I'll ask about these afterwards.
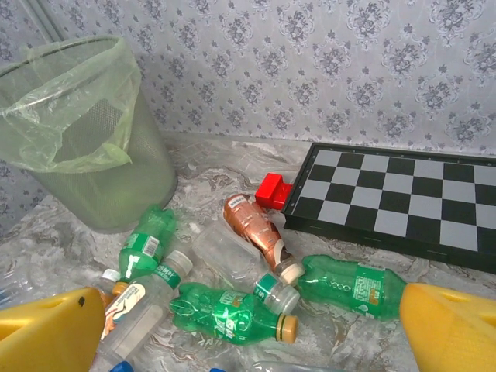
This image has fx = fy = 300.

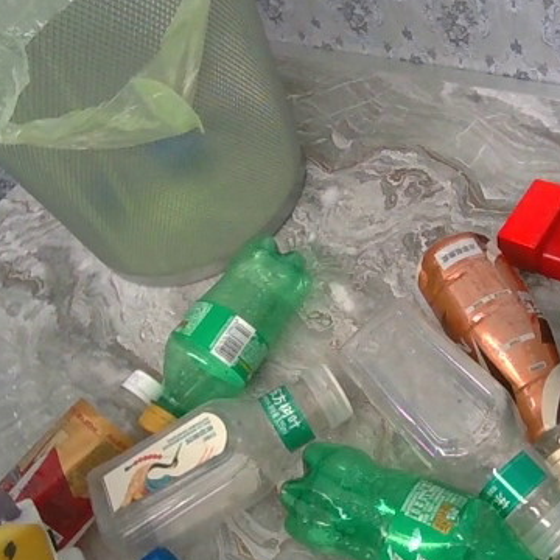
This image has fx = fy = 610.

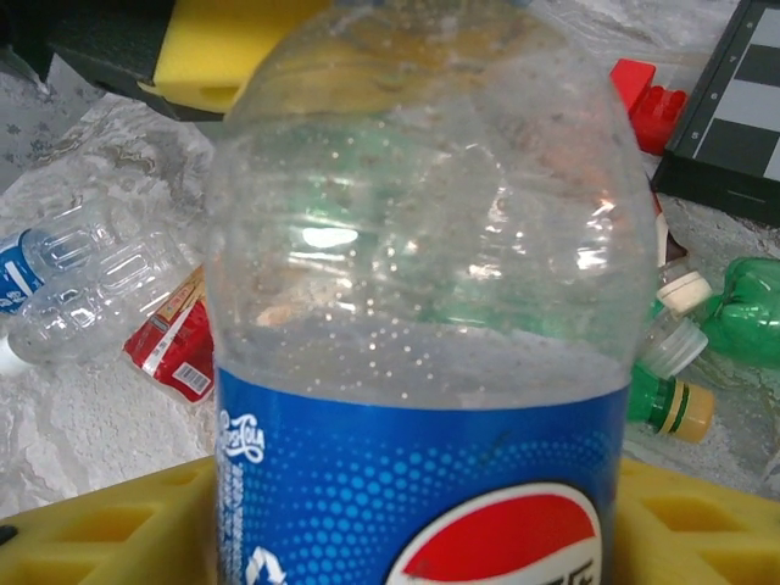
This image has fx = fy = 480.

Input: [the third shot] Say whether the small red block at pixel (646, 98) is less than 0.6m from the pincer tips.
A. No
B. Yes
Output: B. Yes
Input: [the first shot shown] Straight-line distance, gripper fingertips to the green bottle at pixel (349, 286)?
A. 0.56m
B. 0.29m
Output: B. 0.29m
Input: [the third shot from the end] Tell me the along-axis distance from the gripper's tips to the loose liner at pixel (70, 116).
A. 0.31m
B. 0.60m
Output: A. 0.31m
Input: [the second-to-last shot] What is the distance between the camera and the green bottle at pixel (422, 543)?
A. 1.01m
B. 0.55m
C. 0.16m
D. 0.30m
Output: D. 0.30m
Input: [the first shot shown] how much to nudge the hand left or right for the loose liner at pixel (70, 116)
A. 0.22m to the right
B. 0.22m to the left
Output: B. 0.22m to the left
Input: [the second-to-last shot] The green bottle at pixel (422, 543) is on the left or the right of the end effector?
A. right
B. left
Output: A. right
